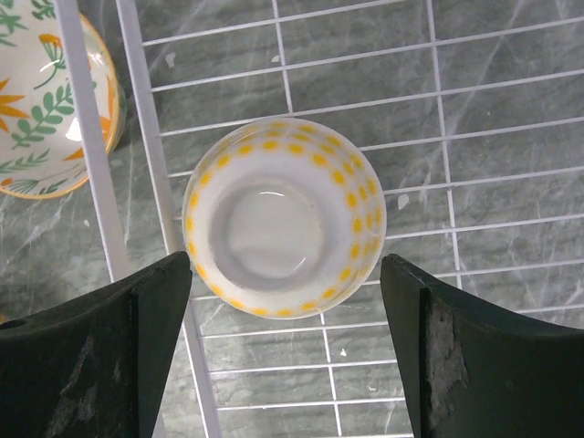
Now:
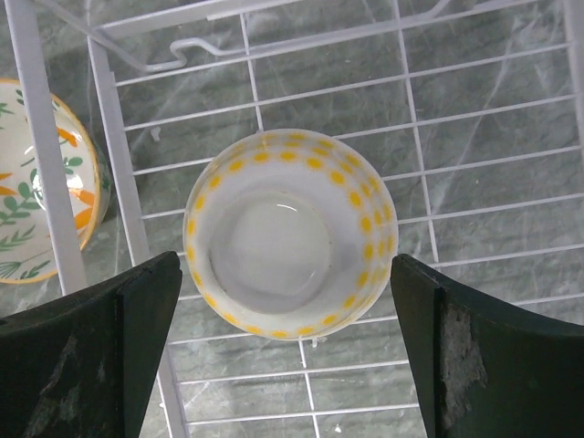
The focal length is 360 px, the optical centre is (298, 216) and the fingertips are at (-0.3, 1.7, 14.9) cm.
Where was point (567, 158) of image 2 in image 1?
[578, 91]
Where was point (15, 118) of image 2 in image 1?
[29, 34]
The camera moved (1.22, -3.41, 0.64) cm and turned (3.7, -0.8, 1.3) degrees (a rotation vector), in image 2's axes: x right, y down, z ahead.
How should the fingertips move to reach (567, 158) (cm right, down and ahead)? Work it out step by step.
Match in image 1: (578, 91)
Lens distortion: small
Corrected for the turn = (578, 91) rotated by (-3.7, 0.8, -1.3) degrees = (578, 109)
Parallax in y = 109 - 158 = -49 px
Pixels from centre = 109 - 216 = -107 px
Depth = (focal length · move down - pixels from centre · move ahead) / parallax = (360 · (-3.41) - (-107) · 0.64) / (-49) = (-1227.6 - (-68.48)) / (-49) = -1159.12 / (-49) = 23.7 cm
Right of the camera ≈ 17.9 cm
Down from the camera ≈ -3.9 cm
Offset = (right, down, depth) - fingertips = (17.9, -3.9, 23.7) - (-0.3, 1.7, 14.9) = (18.2, -5.6, 8.8) cm
Between the fingers? no
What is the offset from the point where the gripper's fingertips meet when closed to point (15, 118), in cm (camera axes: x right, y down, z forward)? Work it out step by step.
Match in image 1: (29, 34)
Lens distortion: small
Corrected for the turn = (29, 34) rotated by (-3.7, 0.8, -1.3) degrees = (41, 70)
Parallax in y = 70 - 118 = -48 px
Pixels from centre = 70 - 216 = -146 px
Depth = (focal length · move down - pixels from centre · move ahead) / parallax = (360 · (-3.41) - (-146) · 0.64) / (-48) = (-1227.6 - (-93.44)) / (-48) = -1134.16 / (-48) = 23.6 cm
Right of the camera ≈ -18.8 cm
Down from the camera ≈ -6.5 cm
Offset = (right, down, depth) - fingertips = (-18.8, -6.5, 23.6) - (-0.3, 1.7, 14.9) = (-18.5, -8.2, 8.7) cm
Between the fingers? no
